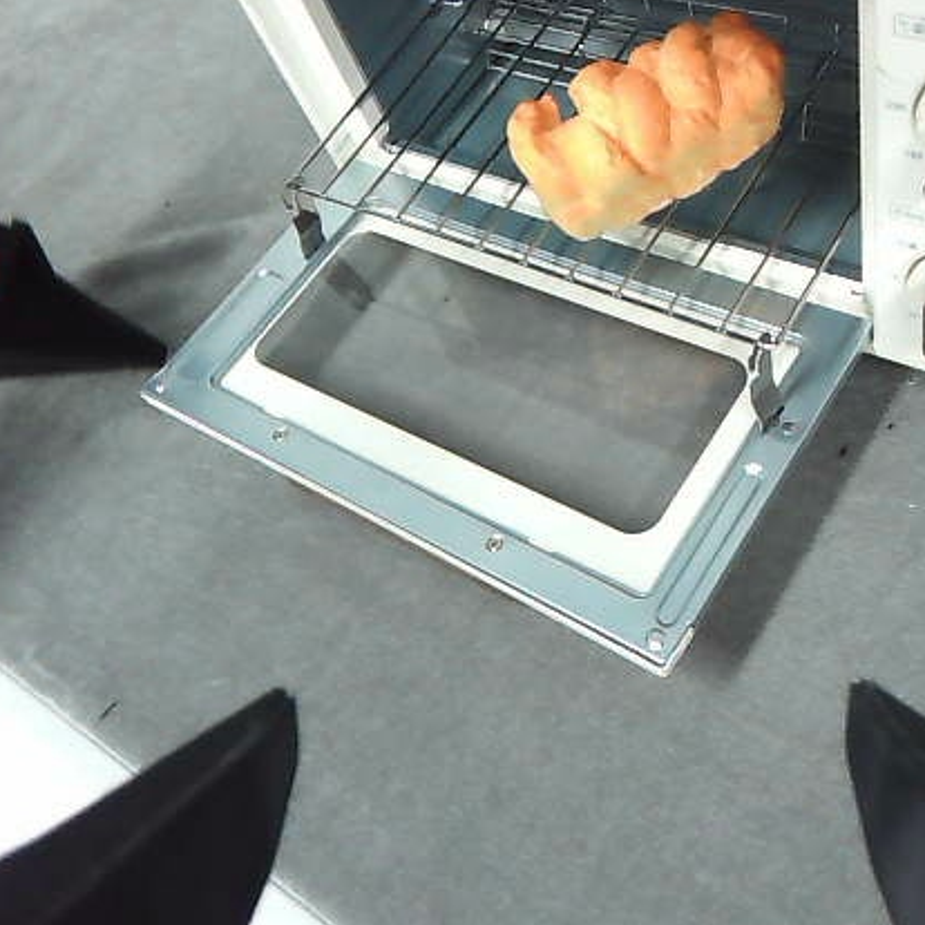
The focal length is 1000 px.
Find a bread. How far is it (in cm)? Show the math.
Position in the image: (673, 117)
Opposite edges: (530, 185), (783, 58)
Apparent span = sqrt((783 - 530)**2 + (185 - 58)**2) = 283 px
True span ~ 10.3 cm
Depth = focal length * true span / apparent span = 1000 * 10.3 / 283 = 36.4 cm
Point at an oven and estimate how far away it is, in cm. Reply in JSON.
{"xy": [568, 414], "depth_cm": 46.0}
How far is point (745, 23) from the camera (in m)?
0.379
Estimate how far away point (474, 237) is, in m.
0.501
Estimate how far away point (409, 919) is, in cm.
36.2
